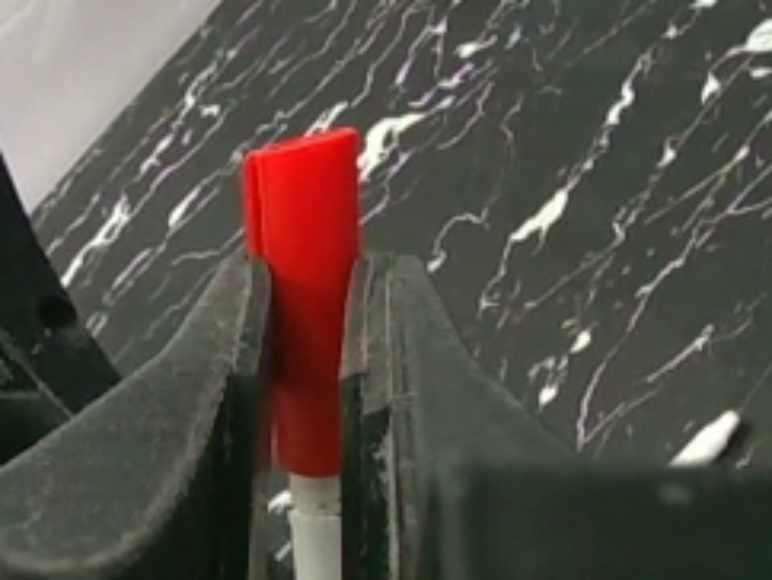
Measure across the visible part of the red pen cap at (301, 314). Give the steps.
Physical span ~ 3.9 cm
Endpoints: (301, 138), (301, 473)
Apparent span = 473 - 138 = 335 px
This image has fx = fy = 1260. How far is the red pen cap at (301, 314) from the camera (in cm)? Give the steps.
Distance = focal length * physical span / apparent span = 1260 * 3.9 / 335 = 14.7 cm
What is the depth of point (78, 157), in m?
0.788
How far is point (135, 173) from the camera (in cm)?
72.0
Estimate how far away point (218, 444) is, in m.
0.088
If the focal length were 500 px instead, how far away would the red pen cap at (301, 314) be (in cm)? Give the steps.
Distance = focal length * physical span / apparent span = 500 * 3.9 / 335 = 5.8 cm
